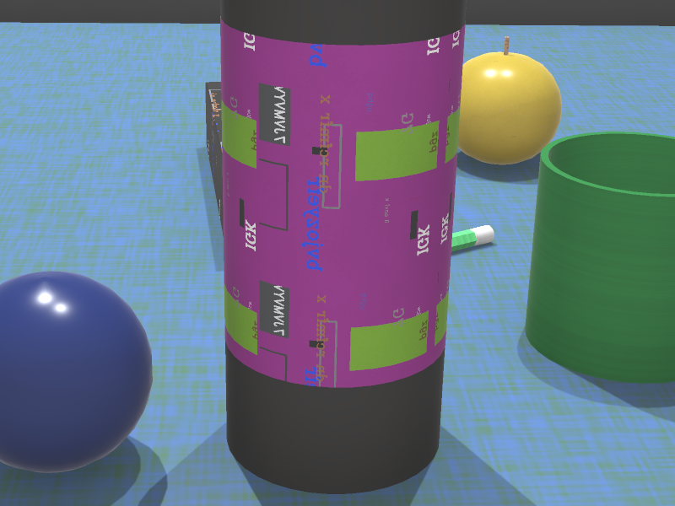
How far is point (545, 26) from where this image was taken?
108.1cm

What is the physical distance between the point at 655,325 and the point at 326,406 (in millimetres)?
149

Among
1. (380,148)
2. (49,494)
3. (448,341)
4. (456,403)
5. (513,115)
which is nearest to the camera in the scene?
(380,148)

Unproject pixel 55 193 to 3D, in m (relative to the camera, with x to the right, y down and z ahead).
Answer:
(-0.152, -0.032, 0.666)

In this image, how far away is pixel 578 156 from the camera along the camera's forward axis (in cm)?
52.3

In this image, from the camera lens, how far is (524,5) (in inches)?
42.41

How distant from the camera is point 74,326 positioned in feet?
1.267

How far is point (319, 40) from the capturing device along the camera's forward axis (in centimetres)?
35.0

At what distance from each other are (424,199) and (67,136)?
431mm

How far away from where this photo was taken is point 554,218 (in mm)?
481

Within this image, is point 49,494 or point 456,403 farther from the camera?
point 456,403

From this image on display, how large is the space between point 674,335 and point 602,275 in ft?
0.123

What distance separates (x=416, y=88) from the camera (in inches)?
14.24

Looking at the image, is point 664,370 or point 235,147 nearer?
point 235,147

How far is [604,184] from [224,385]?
18.7 centimetres

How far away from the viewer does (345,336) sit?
0.386 meters

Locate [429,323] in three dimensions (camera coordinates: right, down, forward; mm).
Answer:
(30, 23, 400)

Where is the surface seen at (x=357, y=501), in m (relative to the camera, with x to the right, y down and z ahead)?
(0.006, 0.081, 0.404)

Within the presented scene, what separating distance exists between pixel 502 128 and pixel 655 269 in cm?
24.1

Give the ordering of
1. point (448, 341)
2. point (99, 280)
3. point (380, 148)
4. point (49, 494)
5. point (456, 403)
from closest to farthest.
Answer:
point (380, 148)
point (49, 494)
point (456, 403)
point (448, 341)
point (99, 280)

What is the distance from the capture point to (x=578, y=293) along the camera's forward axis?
1.573 feet

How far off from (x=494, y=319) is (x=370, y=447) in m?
0.146
